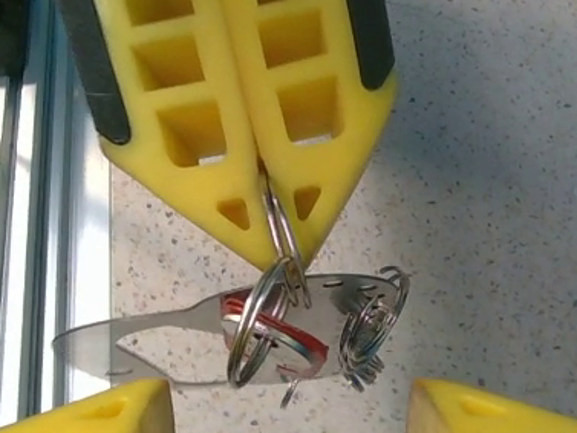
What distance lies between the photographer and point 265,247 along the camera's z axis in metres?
0.104

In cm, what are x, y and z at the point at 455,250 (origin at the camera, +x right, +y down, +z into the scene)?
(9.6, 1.9, 34.7)

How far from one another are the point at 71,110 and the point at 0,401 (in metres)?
0.173

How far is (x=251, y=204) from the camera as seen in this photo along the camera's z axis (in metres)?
0.101

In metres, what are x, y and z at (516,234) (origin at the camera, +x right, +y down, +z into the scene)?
(0.134, 0.011, 0.354)

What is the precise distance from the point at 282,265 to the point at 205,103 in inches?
1.20

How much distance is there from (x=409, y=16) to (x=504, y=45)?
0.226 ft

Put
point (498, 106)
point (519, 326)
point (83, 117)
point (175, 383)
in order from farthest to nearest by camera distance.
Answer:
point (498, 106)
point (83, 117)
point (519, 326)
point (175, 383)

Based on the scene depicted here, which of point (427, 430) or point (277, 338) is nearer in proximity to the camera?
point (427, 430)

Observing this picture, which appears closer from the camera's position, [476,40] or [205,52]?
[205,52]

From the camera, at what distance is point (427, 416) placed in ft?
0.272

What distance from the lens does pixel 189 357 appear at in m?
0.311

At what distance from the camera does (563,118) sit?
391 millimetres

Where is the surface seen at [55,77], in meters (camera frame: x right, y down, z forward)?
(-0.149, -0.089, 0.377)

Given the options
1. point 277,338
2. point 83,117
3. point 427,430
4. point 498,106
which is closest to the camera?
point 427,430

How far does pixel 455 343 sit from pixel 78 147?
0.244 meters

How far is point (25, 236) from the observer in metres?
0.331

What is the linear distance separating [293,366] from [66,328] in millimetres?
229

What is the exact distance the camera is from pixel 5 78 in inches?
14.55

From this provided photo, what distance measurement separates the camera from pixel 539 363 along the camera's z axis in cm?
32.4

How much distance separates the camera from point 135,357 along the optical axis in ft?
0.989

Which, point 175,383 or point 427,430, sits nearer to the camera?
point 427,430

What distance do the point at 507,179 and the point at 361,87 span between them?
0.974 ft
